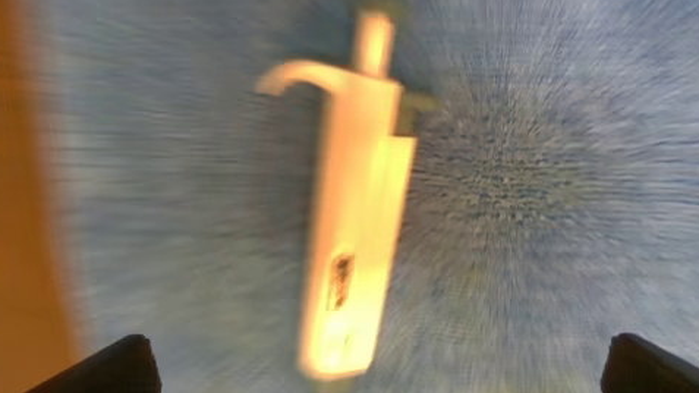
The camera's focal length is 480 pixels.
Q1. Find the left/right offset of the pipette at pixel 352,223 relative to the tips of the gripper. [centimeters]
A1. About 1.2 cm to the left, I think.

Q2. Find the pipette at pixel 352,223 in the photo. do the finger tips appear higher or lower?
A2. The finger tips are lower in the photo.

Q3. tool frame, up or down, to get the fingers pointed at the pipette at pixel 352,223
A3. Move the gripper down.

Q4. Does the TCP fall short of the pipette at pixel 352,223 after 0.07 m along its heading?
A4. Yes

